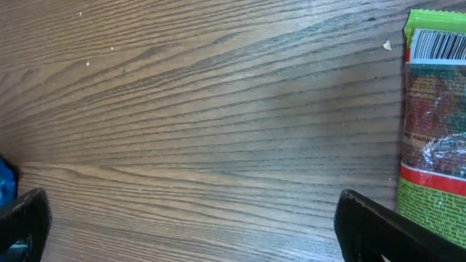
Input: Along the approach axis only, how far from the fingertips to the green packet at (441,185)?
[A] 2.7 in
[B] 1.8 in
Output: A
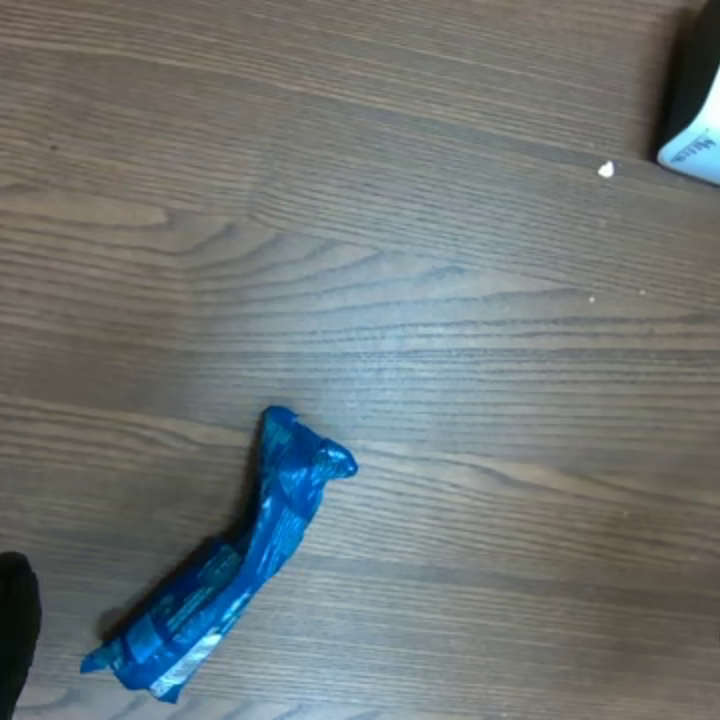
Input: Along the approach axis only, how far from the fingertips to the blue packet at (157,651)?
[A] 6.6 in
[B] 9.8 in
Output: A
